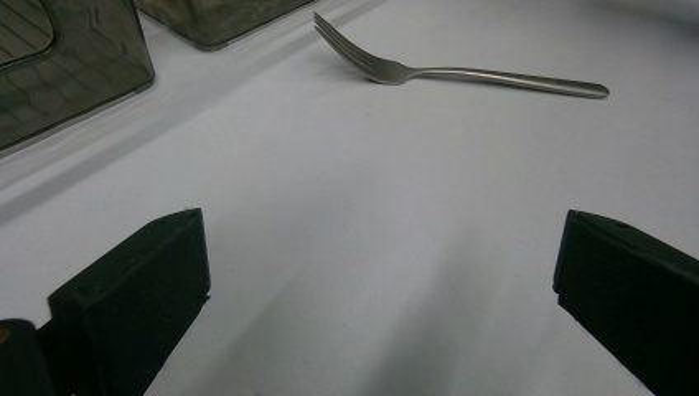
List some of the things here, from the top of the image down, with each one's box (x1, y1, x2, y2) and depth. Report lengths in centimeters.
- clear plastic container: [0, 0, 155, 150], 14.0 cm
- silver metal fork: [315, 13, 610, 99], 21.0 cm

